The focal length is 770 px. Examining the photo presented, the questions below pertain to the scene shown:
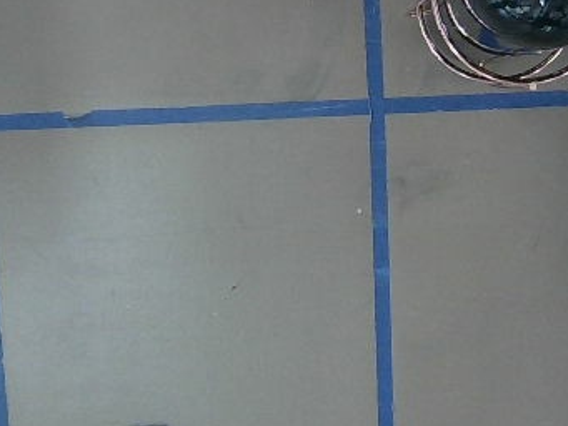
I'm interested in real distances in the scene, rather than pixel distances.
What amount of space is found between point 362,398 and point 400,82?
0.661 feet

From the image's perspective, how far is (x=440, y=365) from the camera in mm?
489

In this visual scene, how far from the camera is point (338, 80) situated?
1.509 feet

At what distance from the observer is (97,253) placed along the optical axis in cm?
49.1

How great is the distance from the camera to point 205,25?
45.9 centimetres

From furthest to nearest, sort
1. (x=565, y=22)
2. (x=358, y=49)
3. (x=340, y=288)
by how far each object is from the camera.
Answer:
(x=340, y=288)
(x=358, y=49)
(x=565, y=22)

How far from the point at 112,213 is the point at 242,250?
0.083 meters

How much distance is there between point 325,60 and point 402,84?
4.8 cm

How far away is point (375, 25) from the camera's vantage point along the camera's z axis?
1.483ft

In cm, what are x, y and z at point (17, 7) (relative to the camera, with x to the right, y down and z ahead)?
(-15.9, -12.3, 46.5)

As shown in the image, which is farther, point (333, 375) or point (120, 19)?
point (333, 375)

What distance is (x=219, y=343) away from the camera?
0.497 meters

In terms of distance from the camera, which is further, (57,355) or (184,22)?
(57,355)

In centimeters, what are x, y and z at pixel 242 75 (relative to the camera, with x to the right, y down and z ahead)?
(-2.5, -8.3, 46.3)

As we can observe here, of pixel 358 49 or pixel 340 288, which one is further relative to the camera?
pixel 340 288

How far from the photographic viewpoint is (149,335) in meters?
0.499

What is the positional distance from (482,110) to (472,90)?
1.4 centimetres

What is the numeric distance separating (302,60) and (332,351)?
0.183 metres

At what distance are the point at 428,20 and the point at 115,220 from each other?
0.226 metres

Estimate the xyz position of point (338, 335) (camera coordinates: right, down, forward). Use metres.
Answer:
(0.035, 0.077, 0.490)

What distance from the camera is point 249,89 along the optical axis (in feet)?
1.525

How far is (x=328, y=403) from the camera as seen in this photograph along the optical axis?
499 mm

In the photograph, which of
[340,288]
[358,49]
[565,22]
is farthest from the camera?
[340,288]
